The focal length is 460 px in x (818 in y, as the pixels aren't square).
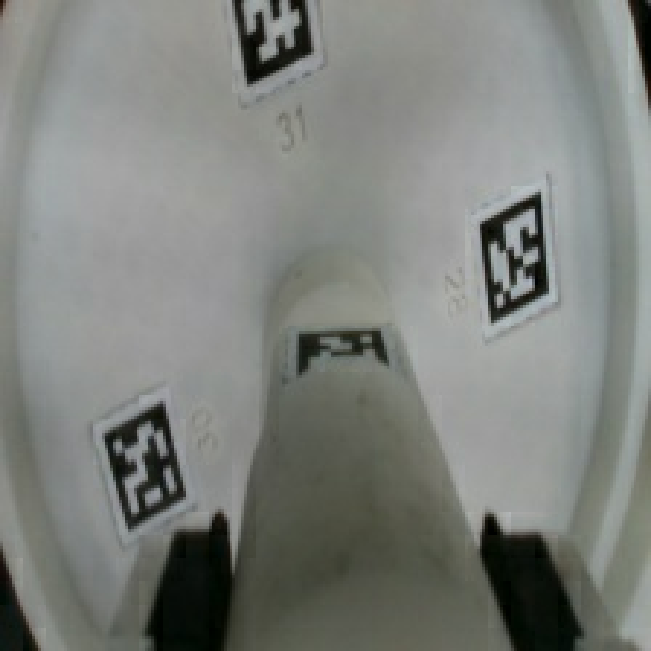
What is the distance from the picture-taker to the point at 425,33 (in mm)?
135

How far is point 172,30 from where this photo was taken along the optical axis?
12.8 cm

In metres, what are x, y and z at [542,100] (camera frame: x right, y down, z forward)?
(0.065, -0.038, 0.141)

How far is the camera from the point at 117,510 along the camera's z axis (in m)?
0.150

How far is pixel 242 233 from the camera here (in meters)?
0.140

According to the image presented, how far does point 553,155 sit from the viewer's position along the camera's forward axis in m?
0.144

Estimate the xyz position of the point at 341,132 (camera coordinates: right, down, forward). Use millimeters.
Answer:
(3, -32, 137)

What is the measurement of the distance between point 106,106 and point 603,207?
0.151 m

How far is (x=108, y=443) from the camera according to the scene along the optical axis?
146 mm

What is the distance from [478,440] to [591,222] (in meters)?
0.053

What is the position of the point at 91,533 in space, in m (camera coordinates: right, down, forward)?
(-0.077, 0.039, 0.150)

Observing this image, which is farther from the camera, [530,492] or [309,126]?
[530,492]

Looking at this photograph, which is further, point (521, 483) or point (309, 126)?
point (521, 483)

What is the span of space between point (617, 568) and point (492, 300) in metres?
0.066

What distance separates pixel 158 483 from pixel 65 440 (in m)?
0.029

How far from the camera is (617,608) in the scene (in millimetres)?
151

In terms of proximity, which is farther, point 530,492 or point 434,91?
point 530,492

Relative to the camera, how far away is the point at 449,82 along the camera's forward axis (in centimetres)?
13.8

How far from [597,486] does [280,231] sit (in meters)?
0.117

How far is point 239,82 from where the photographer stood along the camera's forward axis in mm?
132

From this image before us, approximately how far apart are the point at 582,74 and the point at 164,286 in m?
0.132
